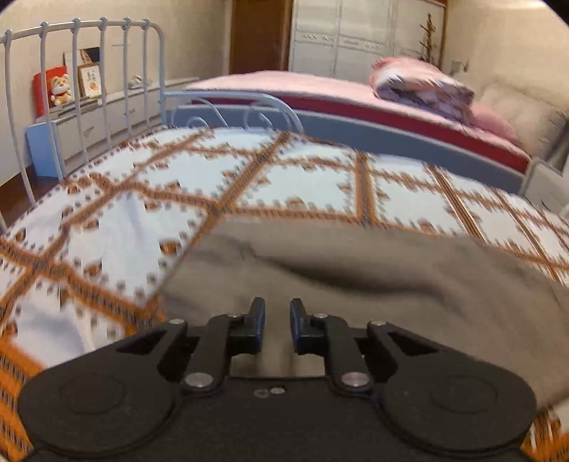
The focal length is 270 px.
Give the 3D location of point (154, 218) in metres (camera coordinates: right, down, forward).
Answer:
(-0.159, -0.030, 0.314)

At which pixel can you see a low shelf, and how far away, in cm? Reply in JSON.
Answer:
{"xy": [91, 131], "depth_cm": 130.6}

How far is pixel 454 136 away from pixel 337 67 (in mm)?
2758

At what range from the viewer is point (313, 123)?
103.1cm

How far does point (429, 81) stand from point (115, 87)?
7.680ft

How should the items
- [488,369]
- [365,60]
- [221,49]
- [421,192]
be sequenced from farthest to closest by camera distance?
[221,49] → [365,60] → [421,192] → [488,369]

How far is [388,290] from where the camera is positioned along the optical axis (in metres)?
0.212

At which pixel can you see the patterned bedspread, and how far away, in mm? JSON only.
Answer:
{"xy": [292, 185], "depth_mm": 407}

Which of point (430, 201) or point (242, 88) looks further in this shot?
point (242, 88)

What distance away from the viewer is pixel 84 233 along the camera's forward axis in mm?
274

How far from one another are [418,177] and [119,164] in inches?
23.96

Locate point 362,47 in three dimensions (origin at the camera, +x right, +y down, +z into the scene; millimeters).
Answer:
(1117, -2603, 2708)

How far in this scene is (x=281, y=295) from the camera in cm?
18.8

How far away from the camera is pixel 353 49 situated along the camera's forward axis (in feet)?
9.061

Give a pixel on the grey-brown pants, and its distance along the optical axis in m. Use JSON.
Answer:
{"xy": [373, 270], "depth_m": 0.214}

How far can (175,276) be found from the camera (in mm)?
176

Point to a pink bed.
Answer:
(320, 85)

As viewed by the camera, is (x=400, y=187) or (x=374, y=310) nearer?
(x=374, y=310)

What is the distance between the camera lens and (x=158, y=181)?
1.283ft

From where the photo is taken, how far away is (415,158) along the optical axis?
1.005m

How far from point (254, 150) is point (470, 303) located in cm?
45.7
